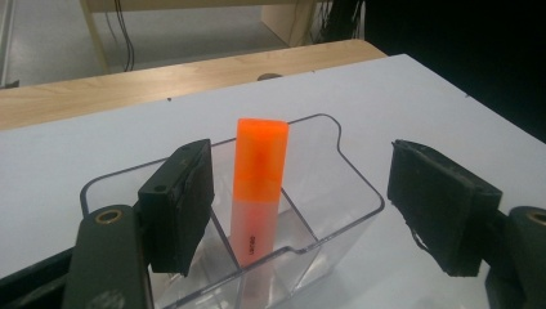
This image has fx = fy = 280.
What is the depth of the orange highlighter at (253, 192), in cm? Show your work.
True size ≈ 2.3 cm
Edges: (233, 190), (280, 195)
Size in the image = √((280 - 233)² + (195 - 190)²) = 47 px
Distance = focal length × true size / size in the image = 280 × 2.3 / 47 = 13.7 cm
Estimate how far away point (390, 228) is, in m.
0.234
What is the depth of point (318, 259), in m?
0.142
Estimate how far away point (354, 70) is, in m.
0.422
